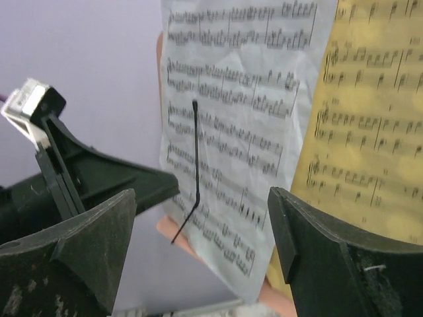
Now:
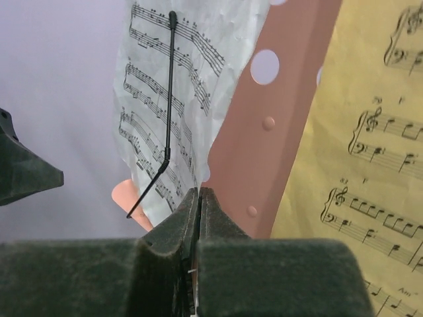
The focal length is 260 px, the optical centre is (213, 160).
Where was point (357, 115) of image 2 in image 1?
[307, 164]
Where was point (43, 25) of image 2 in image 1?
[89, 103]
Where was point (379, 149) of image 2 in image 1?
[322, 183]
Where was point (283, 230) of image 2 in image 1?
hidden
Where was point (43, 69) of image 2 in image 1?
[91, 134]
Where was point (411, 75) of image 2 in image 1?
[328, 143]
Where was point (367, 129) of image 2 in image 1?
[314, 172]
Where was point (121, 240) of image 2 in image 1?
on the gripper
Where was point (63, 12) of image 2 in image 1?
[104, 92]
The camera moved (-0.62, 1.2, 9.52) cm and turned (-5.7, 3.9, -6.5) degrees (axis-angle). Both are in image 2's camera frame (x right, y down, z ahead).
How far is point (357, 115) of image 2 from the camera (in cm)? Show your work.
Match in image 1: (307, 164)
Lens distortion: small
Corrected for the turn = (307, 164) rotated by (5.7, -3.9, 6.5) degrees = (288, 148)
Shift in x = 288 − 357 = -69 px
Pixels from centre = 288 − 213 = 75 px
Depth = (focal length × move right − pixels from centre × move ahead) ÷ shift = (260 × (-0.62) − 75 × 9.52) ÷ (-69) = (-161.2 − 714) ÷ (-69) = -875.2 ÷ (-69) = 12.7 cm
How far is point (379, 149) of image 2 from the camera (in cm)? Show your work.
Match in image 1: (322, 183)
Lens distortion: small
Corrected for the turn = (322, 183) rotated by (5.7, -3.9, 6.5) degrees = (299, 168)
Shift in x = 299 − 379 = -80 px
Pixels from centre = 299 − 213 = 86 px
Depth = (focal length × move right − pixels from centre × move ahead) ÷ shift = (260 × (-0.62) − 86 × 9.52) ÷ (-80) = (-161.2 − 818.72) ÷ (-80) = -979.92 ÷ (-80) = 12.2 cm
